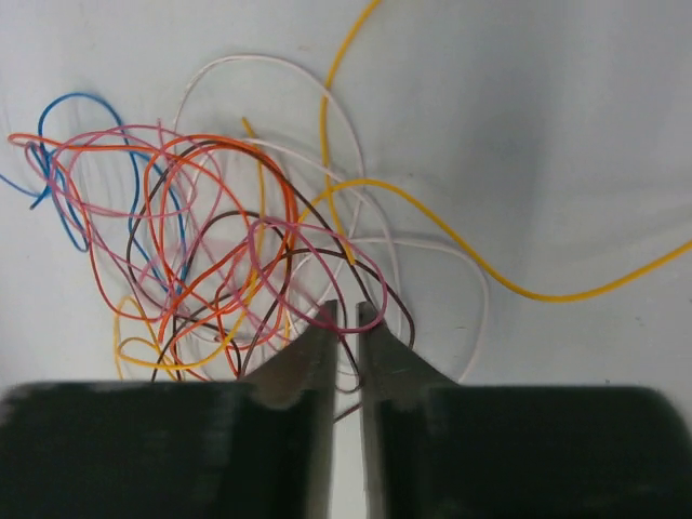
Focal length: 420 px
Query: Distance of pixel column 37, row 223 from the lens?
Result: It's 29.8 centimeters away.
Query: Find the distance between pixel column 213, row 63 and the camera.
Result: Close to 18.8 centimeters.
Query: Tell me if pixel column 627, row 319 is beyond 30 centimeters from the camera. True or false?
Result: False
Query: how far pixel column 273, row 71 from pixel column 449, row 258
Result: 10.5 centimeters
